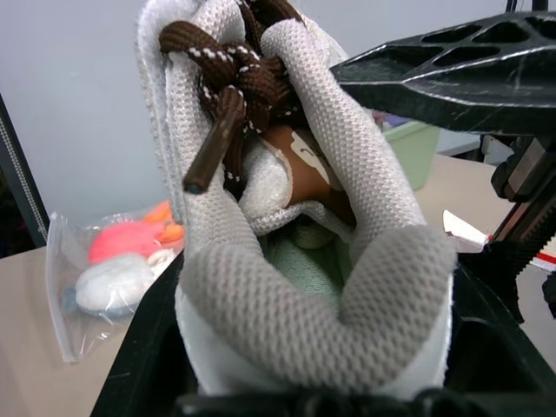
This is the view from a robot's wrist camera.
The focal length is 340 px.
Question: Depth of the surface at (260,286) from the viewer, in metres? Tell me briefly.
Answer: The surface at (260,286) is at a depth of 0.059 metres.

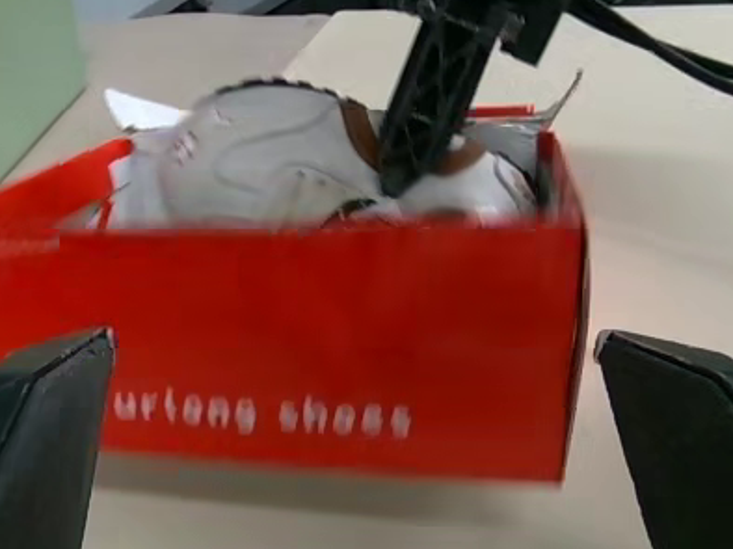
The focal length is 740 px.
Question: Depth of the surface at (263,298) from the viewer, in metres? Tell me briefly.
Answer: The surface at (263,298) is at a depth of 0.204 metres.

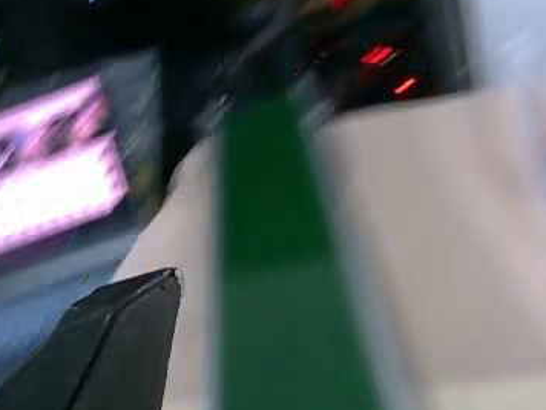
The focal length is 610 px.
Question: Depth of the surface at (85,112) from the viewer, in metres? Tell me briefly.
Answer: The surface at (85,112) is at a depth of 0.828 metres.

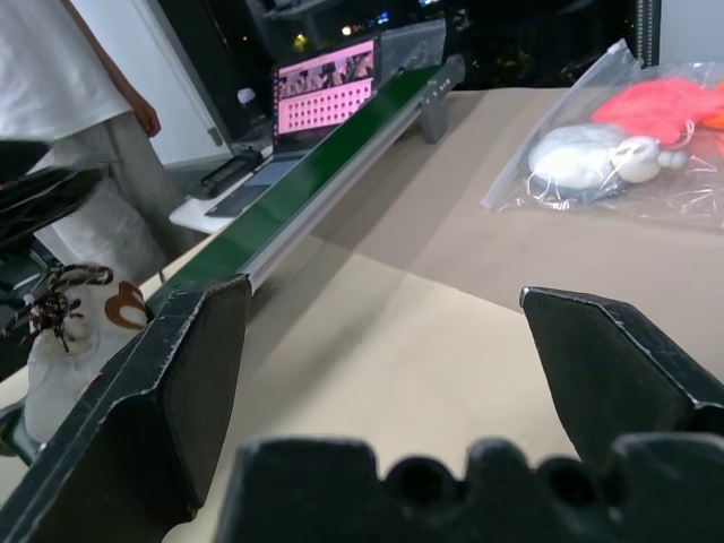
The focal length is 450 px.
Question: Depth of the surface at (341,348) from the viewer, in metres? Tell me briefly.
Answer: The surface at (341,348) is at a depth of 0.369 metres.

